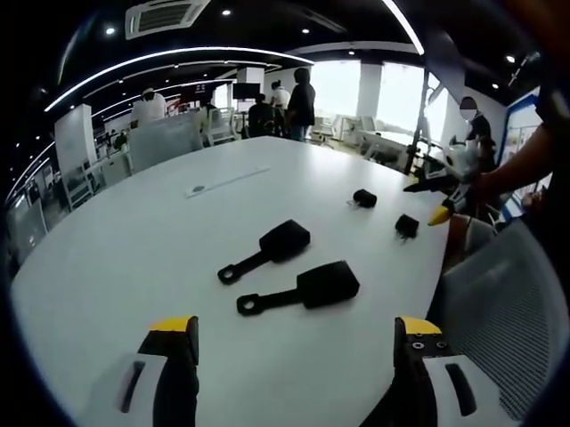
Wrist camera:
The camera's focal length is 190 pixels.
The range from the camera to point column 353, row 378 is 5.7 inches.
Looking at point column 347, row 84 and point column 261, row 283, the one further back is point column 347, row 84.
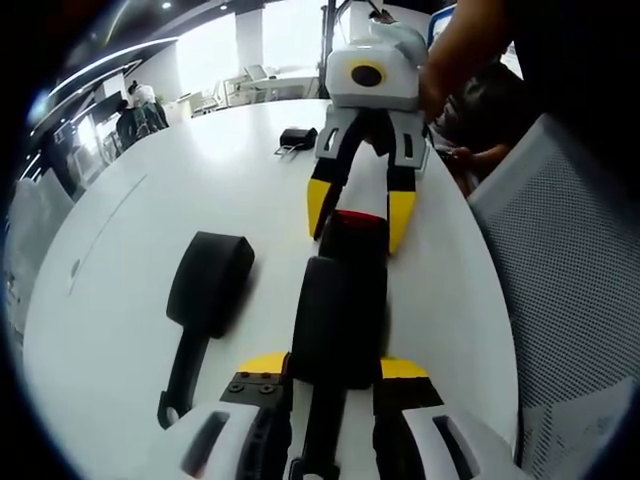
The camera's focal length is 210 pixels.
The range from the camera to point column 276, row 125 is 13.9 inches.
Looking at point column 323, row 327 and point column 431, row 255, the one further back is point column 431, row 255.
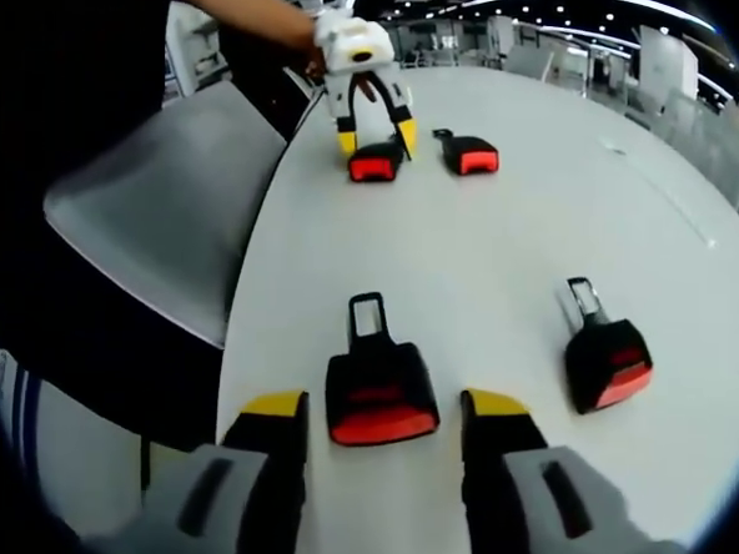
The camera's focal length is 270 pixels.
The range from the camera to point column 435, row 343 is 5.7 inches.
Looking at point column 167, row 152 and point column 395, row 427, the one further back is point column 167, row 152.
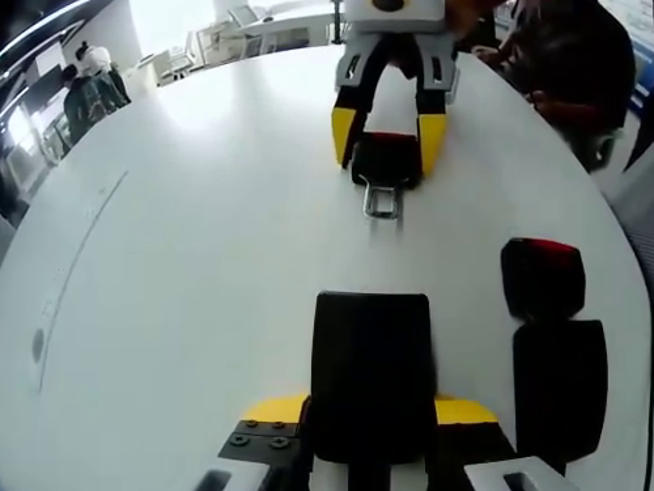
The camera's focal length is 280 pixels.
The range from the camera to point column 487, row 71 is 15.0 inches.
Looking at point column 293, row 398 and point column 370, row 232, the one further back is point column 370, row 232.
